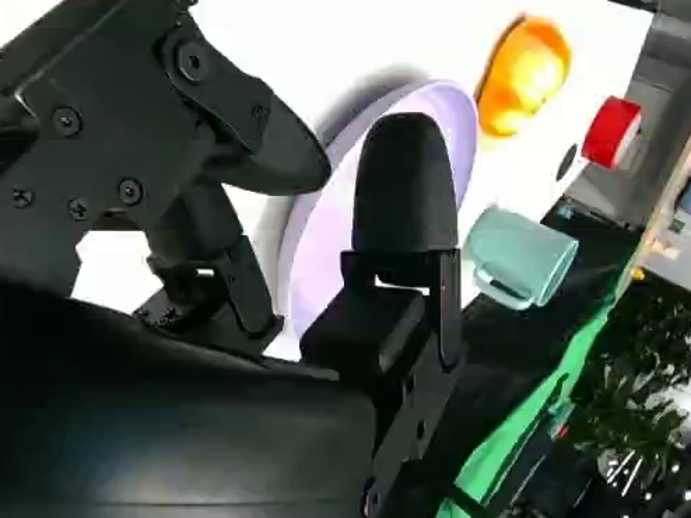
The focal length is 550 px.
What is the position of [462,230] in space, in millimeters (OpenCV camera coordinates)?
(117, -28, 543)

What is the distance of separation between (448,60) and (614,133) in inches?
18.90

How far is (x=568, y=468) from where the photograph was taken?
335.5 centimetres

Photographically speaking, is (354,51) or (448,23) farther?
(448,23)

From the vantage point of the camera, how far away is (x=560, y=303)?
1.072 metres

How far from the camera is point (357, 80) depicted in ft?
0.980

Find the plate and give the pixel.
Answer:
[328,212]

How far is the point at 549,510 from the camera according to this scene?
3.326 m

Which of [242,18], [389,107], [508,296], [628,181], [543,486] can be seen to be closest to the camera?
[242,18]

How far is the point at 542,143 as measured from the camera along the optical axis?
2.002 ft

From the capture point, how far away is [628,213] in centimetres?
207.6

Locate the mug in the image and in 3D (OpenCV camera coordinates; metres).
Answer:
(518, 259), at (0.175, 0.001, 0.543)

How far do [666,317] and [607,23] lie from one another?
3982 millimetres

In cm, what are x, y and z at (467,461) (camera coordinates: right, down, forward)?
(20.3, 33.6, 88.3)

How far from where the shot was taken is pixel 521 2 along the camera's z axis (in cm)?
40.1

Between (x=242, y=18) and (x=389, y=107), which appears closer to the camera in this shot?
(x=242, y=18)

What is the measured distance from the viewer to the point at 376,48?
0.979ft

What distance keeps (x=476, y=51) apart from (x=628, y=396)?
4344 mm

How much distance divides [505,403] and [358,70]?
789 millimetres
